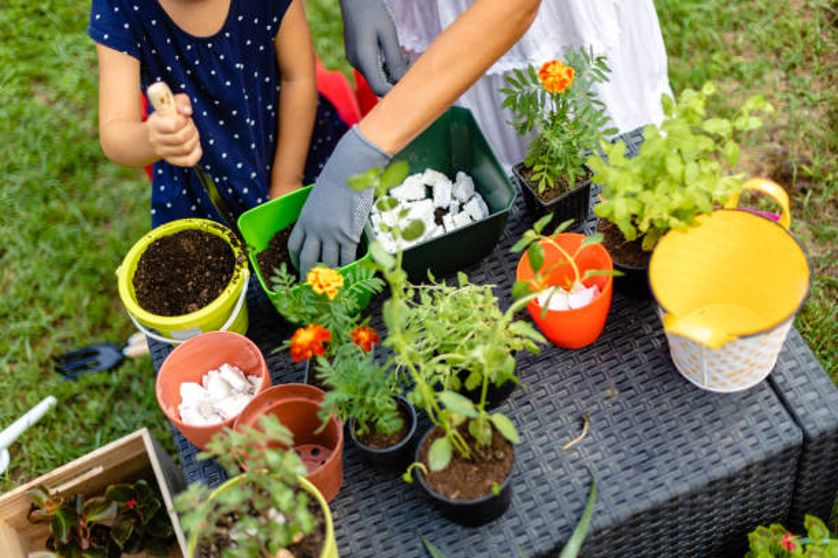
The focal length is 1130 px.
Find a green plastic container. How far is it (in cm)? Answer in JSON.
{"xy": [488, 181], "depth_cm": 139.1}
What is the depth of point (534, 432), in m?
1.24
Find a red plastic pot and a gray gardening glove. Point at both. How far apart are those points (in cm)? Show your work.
Red plastic pot: at (304, 431), depth ≈ 125.5 cm
Gray gardening glove: at (336, 207), depth ≈ 134.0 cm
Gap in the image plane ≈ 25.7 cm
Depth gap = 134.0 - 125.5 = 8.5 cm
Distance = sqrt(gap in the image plane^2 + depth gap^2) = sqrt(25.7^2 + 8.5^2) = 27.1 cm
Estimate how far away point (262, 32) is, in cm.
156.6
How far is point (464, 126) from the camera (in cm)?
142.0
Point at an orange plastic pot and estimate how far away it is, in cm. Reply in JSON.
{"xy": [196, 369], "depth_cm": 128.2}
